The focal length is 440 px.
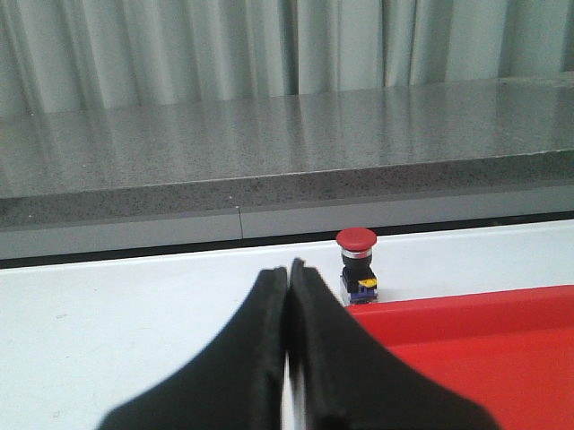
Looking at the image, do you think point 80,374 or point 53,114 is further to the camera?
point 53,114

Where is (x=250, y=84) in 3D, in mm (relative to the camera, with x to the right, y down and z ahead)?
(-92, -272, 1084)

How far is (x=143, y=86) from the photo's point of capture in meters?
1.077

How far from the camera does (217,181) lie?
0.545 metres

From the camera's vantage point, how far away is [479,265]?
1.633ft

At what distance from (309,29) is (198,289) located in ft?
2.341

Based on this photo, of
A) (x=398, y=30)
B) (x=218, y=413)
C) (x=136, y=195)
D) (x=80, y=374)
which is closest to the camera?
(x=218, y=413)

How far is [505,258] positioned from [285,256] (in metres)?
0.255

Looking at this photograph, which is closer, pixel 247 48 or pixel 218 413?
pixel 218 413

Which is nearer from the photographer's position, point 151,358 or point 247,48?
point 151,358

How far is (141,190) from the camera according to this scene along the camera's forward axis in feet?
1.796

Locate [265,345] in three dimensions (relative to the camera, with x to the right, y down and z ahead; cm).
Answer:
(-0.4, 2.7, 8.0)

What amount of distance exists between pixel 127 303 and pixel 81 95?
0.777 meters

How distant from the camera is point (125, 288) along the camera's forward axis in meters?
0.514

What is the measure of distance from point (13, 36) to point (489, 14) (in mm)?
1071

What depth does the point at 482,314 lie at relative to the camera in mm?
384

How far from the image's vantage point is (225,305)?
468 mm

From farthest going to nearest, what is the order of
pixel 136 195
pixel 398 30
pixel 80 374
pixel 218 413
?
pixel 398 30, pixel 136 195, pixel 80 374, pixel 218 413

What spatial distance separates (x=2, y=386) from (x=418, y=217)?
0.486m

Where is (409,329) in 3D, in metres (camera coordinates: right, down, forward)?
(0.106, 0.117, 0.384)

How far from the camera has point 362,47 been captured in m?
1.016

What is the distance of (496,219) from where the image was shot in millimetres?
586

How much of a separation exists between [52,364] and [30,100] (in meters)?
0.882
